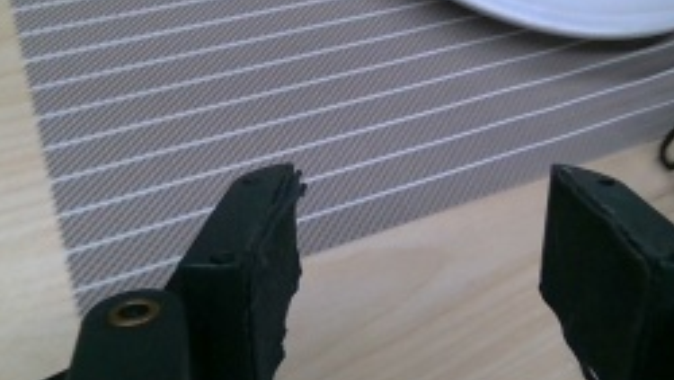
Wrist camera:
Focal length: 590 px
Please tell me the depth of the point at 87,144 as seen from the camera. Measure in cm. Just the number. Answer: 19.6
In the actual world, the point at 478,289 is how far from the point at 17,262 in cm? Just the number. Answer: 13.8
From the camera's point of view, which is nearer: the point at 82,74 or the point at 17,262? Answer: point at 17,262
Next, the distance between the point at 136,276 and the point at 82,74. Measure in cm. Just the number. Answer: 7.9
